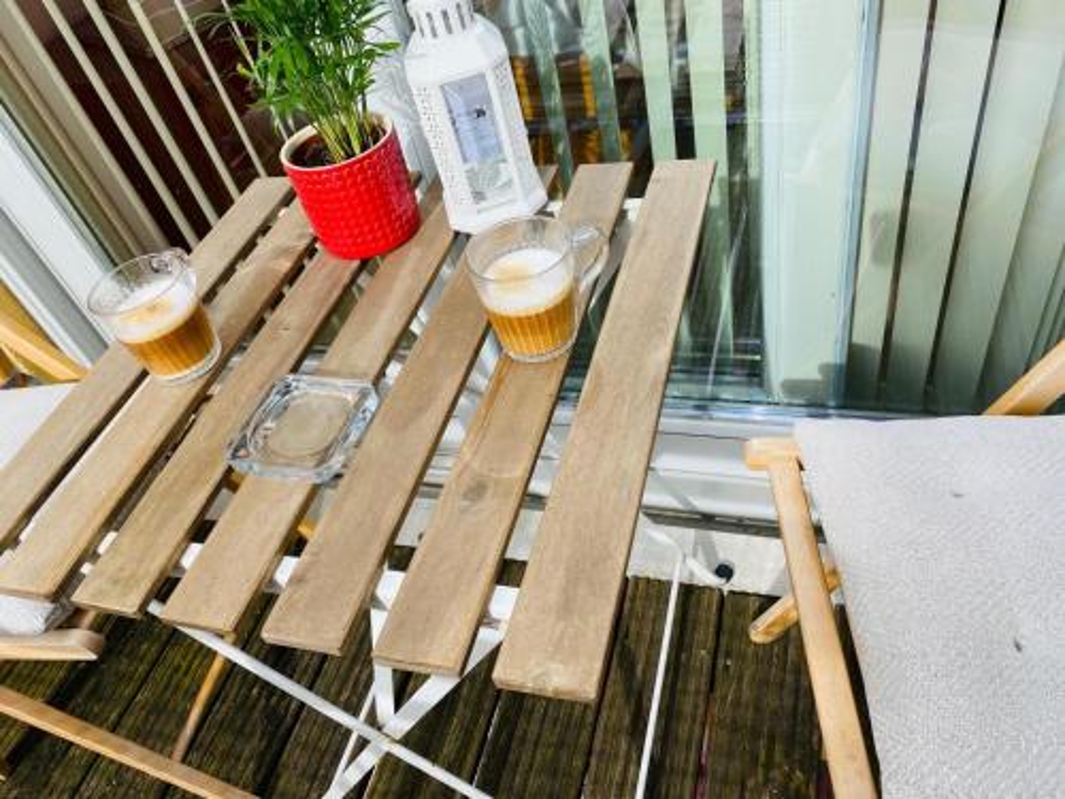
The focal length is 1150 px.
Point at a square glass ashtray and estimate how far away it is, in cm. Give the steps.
Pixel: (305, 429)
Edges: (231, 465), (375, 393)
Span in pixels = √((375 - 231)² + (465 - 393)²) = 161 px
Real span ≈ 13.4 cm
Distance from the camera = focal length × real span / span in pixels = 1150 × 13.4 / 161 = 95.7 cm
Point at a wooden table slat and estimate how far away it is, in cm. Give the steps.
Pixel: (605, 452)
Edges: (546, 695), (686, 162)
Span in pixels = √((686 - 546)² + (695 - 162)²) = 551 px
Real span ≈ 41.2 cm
Distance from the camera = focal length × real span / span in pixels = 1150 × 41.2 / 551 = 86.0 cm
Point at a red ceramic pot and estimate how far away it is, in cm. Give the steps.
Pixel: (356, 197)
Edges: (282, 148), (412, 233)
Span in pixels = √((412 - 282)² + (233 - 148)²) = 155 px
Real span ≈ 14.1 cm
Distance from the camera = focal length × real span / span in pixels = 1150 × 14.1 / 155 = 104.6 cm
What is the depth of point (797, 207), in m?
1.20
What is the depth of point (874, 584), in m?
0.88
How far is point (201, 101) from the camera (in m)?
1.37
